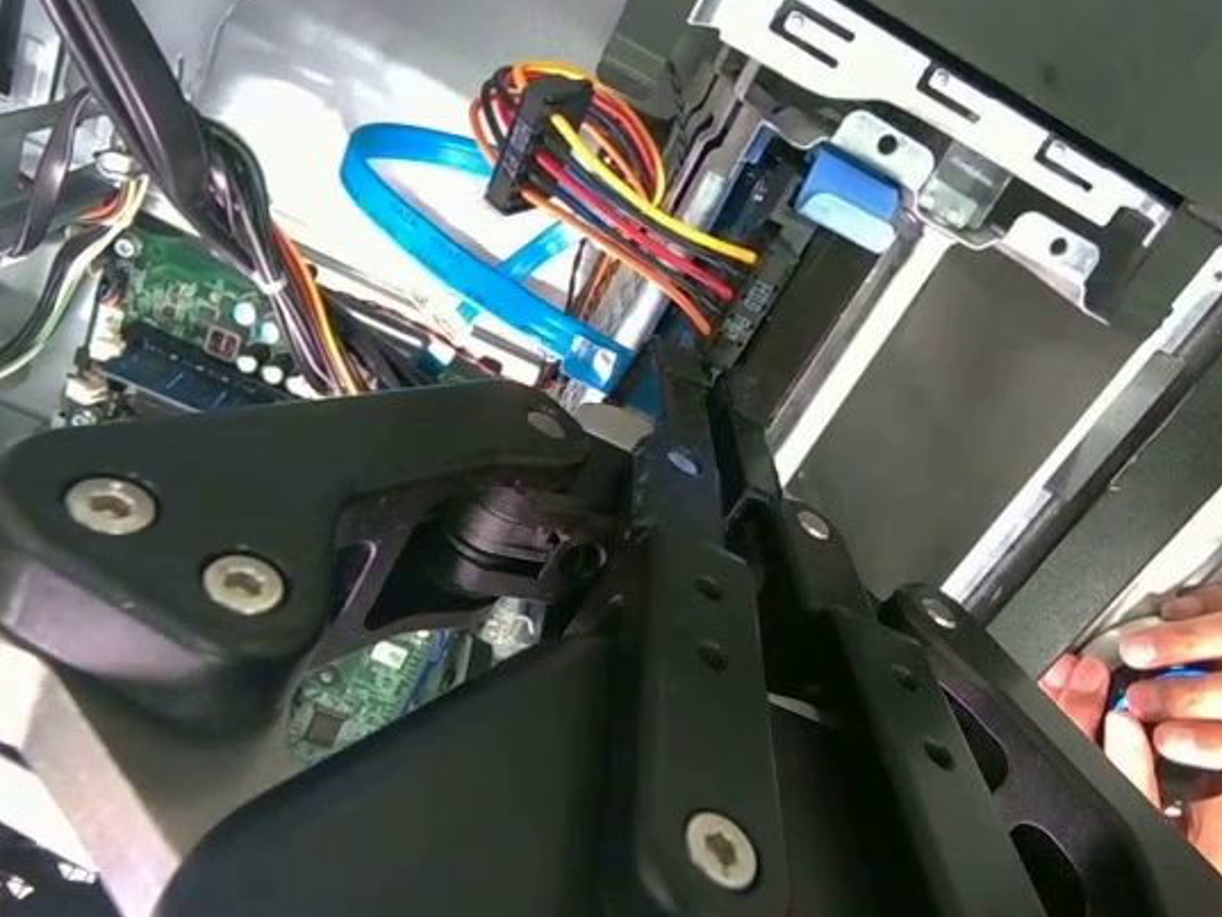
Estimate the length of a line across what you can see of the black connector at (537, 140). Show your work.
Real span: about 2.5 cm
Edge pixels: (505, 212), (566, 79)
Apparent span = sqrt((566 - 505)^2 + (212 - 79)^2) = 146 px
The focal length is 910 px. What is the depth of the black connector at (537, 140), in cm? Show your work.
Distance = focal length * real span / apparent span = 910 * 2.5 / 146 = 15.6 cm
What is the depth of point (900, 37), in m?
0.13
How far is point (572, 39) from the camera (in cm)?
28.5
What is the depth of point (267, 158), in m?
0.30
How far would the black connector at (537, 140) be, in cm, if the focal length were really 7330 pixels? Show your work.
Distance = focal length * real span / apparent span = 7330 * 2.5 / 146 = 125.5 cm
